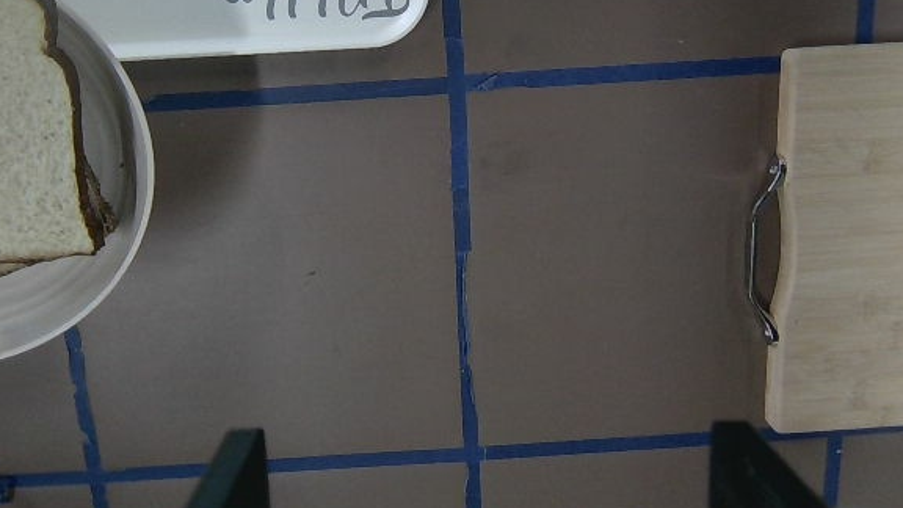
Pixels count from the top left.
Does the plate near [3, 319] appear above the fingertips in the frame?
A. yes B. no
A.
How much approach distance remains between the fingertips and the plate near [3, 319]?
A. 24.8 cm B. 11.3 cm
A.
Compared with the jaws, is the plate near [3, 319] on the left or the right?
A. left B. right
A.
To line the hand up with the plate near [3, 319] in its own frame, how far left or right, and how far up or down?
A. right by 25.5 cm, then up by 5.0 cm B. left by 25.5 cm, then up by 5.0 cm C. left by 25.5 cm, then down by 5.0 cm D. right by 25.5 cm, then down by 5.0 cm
C.
